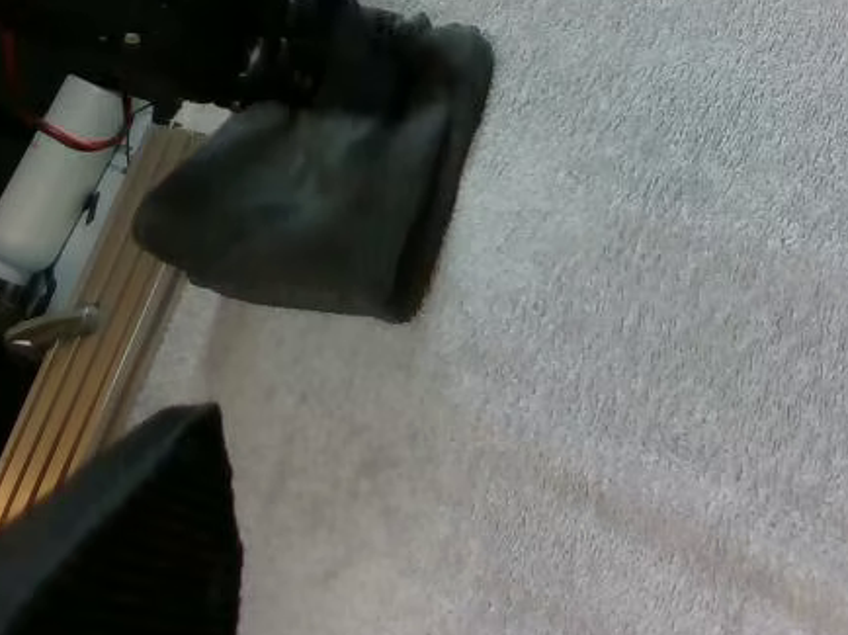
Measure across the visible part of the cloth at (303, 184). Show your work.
Physical size ≈ 14.8 cm
Edge pixels: (266, 304), (358, 7)
Size in pixels = √((358 - 266)² + (304 - 7)²) = 311 px
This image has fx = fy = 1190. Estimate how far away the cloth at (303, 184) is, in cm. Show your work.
Depth = focal length × physical size / size in pixels = 1190 × 14.8 / 311 = 56.6 cm
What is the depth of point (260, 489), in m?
0.564
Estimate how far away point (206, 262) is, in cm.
57.9
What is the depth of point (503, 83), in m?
0.568
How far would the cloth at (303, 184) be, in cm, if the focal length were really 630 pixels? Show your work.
Depth = focal length × physical size / size in pixels = 630 × 14.8 / 311 = 30.0 cm
